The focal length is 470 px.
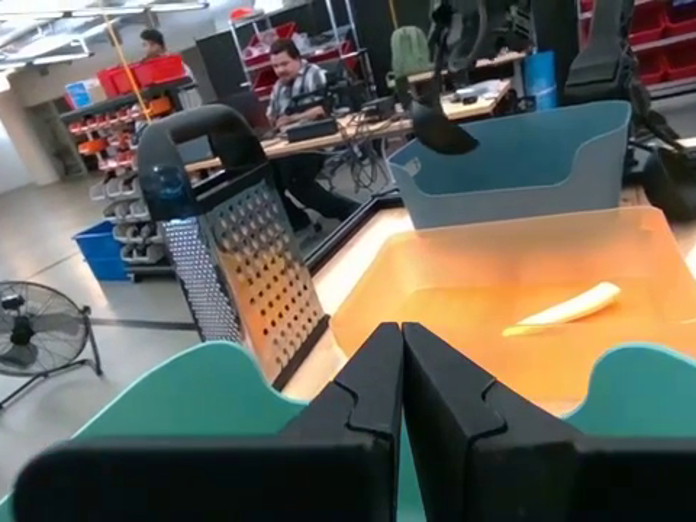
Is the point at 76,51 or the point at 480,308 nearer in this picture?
the point at 480,308

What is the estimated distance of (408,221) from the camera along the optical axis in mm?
731

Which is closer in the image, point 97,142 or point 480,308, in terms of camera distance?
point 480,308

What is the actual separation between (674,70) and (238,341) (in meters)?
4.118

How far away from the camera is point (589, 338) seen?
30.0 centimetres

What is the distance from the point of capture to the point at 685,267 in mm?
320

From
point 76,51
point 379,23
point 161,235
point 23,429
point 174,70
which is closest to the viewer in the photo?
point 161,235

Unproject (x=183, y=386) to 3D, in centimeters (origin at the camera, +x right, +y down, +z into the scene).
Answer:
(-9.1, 7.0, 26.1)

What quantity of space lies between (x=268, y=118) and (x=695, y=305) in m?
2.883

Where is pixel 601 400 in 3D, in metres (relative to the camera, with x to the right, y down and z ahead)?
(0.114, 0.063, 0.207)

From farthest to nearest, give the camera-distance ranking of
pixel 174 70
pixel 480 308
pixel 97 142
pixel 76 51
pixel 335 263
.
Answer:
1. pixel 76 51
2. pixel 97 142
3. pixel 174 70
4. pixel 335 263
5. pixel 480 308

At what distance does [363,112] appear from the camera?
2.344 m

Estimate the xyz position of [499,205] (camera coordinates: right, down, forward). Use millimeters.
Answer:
(160, -59, 490)

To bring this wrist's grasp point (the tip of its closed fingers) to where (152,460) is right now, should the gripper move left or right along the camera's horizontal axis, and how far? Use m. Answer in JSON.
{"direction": "left", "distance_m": 0.027}

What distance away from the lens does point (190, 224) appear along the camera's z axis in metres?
0.368

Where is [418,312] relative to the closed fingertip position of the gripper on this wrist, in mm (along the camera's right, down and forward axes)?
(60, 33, 372)

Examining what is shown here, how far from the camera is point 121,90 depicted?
276.8 centimetres

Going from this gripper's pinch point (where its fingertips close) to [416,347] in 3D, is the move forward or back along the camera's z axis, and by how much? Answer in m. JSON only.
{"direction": "back", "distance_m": 0.020}

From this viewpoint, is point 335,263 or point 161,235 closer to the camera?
point 161,235

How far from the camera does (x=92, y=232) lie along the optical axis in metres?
3.536

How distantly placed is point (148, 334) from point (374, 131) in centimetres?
167.1

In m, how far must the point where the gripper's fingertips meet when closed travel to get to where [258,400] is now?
0.192

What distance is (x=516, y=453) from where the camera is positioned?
4.4 cm

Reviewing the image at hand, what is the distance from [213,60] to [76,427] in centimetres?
330.7

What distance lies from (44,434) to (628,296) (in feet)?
7.665

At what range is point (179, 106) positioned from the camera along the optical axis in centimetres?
286.0

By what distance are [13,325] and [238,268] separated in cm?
236.8
